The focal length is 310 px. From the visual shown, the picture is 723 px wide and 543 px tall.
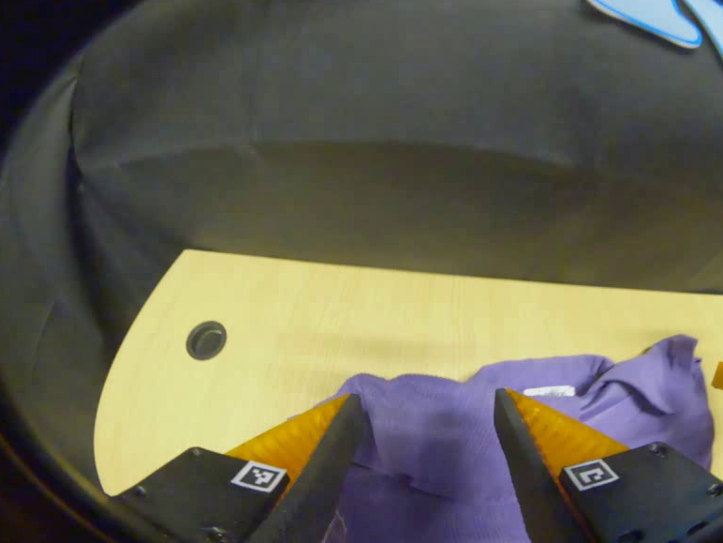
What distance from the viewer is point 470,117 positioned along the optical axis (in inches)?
8.57

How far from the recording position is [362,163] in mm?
281

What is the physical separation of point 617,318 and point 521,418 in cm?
33.9

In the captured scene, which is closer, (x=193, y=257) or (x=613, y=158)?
(x=613, y=158)

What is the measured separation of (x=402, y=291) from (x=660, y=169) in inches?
13.99

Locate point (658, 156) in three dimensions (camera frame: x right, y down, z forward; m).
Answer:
(0.288, -0.139, 0.165)

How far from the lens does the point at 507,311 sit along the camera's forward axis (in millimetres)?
334

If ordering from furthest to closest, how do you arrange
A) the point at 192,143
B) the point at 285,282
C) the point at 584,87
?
the point at 285,282 → the point at 192,143 → the point at 584,87

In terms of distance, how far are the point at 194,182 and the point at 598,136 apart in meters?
0.48

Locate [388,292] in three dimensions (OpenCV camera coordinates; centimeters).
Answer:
(3.3, 3.0, 37.6)

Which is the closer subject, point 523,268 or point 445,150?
point 445,150

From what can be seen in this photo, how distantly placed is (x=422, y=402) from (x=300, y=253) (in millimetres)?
269

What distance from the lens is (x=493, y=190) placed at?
0.27 m

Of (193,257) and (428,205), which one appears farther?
(193,257)

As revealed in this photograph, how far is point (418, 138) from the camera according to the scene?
0.25 meters

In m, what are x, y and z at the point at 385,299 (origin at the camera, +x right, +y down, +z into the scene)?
(0.029, 0.039, 0.368)

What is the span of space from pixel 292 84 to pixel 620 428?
50.9cm

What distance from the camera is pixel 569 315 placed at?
315 mm

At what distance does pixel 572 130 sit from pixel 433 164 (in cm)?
14.2

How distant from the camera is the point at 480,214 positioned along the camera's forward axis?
11.62 inches

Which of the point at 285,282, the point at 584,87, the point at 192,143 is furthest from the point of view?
the point at 285,282

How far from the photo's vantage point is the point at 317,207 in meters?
0.34

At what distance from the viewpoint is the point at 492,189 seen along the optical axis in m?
0.27
